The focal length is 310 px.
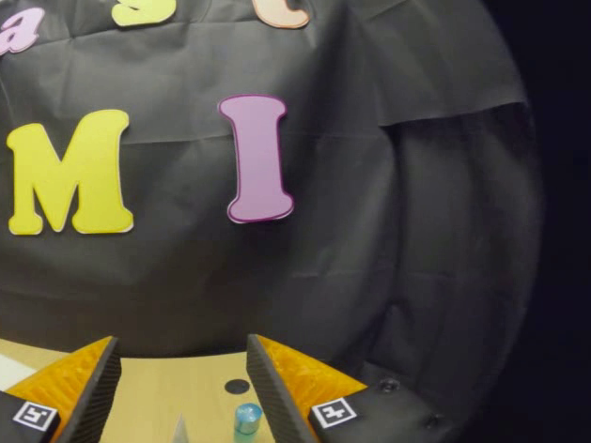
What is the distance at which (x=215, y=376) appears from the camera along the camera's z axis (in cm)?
60.2

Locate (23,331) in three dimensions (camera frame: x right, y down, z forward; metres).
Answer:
(-0.692, 0.371, 0.512)

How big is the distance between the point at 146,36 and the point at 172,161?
0.494 meters

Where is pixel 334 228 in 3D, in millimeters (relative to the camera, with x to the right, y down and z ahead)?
(111, 23, 852)

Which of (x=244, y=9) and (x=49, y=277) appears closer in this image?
(x=49, y=277)

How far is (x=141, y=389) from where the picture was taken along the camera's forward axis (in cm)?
49.7

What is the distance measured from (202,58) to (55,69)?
463 millimetres

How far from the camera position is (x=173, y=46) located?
69.6 centimetres

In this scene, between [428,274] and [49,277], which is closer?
[49,277]

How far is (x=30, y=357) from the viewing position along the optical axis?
459 mm

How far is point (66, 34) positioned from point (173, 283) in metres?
0.979

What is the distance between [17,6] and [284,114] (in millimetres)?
1216

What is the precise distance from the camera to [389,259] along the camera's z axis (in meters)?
0.987

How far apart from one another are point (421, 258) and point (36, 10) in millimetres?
1741

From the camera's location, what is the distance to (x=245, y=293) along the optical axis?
0.736 m

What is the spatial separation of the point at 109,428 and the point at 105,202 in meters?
0.582

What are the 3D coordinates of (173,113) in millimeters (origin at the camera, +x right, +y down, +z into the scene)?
(-292, -316, 671)

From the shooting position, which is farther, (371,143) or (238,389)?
(371,143)

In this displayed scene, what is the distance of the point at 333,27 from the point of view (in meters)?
0.909

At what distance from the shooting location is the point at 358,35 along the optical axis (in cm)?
101.5

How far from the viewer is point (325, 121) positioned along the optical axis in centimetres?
86.1
